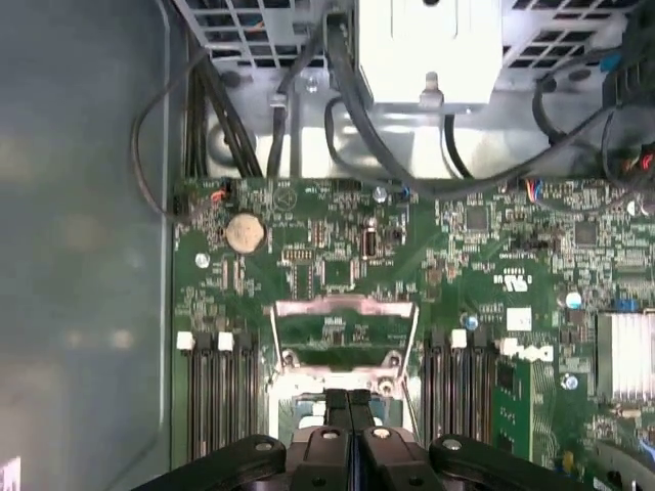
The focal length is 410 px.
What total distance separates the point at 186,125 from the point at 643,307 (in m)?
0.269

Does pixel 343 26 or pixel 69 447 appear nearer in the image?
pixel 69 447

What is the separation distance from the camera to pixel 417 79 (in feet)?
0.444

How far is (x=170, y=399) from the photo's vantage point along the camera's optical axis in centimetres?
21.5

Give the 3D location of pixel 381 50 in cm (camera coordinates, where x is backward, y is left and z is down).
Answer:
(-13.6, -1.9, -6.7)

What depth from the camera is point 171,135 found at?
21.9 centimetres

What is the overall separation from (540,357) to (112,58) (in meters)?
0.245

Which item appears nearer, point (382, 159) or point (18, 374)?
point (18, 374)

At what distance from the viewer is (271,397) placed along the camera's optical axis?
0.212 m

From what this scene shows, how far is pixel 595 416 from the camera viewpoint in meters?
0.211

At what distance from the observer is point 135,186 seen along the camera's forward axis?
182 millimetres

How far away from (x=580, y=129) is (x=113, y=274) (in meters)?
0.223

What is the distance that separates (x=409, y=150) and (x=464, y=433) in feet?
0.508

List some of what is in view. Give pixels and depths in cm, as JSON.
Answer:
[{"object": "cpu cover", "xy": [344, 306], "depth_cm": 21.5}, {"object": "finned heat sink", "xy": [624, 353], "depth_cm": 20.3}]

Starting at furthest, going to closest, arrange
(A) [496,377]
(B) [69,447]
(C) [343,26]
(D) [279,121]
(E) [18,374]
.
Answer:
(D) [279,121] > (A) [496,377] > (C) [343,26] > (B) [69,447] > (E) [18,374]

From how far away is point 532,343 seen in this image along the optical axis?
213 millimetres

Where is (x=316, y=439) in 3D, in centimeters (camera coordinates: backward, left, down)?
(-11.1, 0.2, 5.2)

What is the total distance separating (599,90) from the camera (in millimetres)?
232
